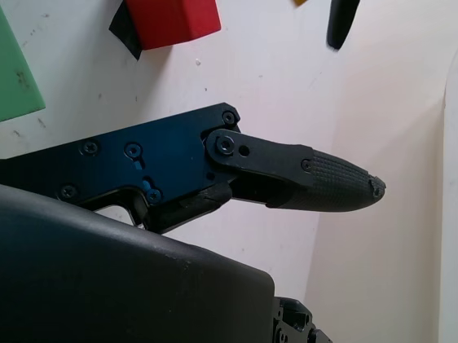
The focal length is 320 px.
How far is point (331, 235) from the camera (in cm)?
71.5
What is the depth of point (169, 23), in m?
0.218
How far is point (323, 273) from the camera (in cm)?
69.1
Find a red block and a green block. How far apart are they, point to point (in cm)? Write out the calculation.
Red block: pixel (164, 22), depth ≈ 22.0 cm
Green block: pixel (10, 94), depth ≈ 12.6 cm
Offset in the image plane ≈ 8.8 cm
Depth offset = 22.0 − 12.6 = 9.4 cm
Distance = √(offset in the image plane² + depth offset²) = √(8.8² + 9.4²) = 12.9 cm
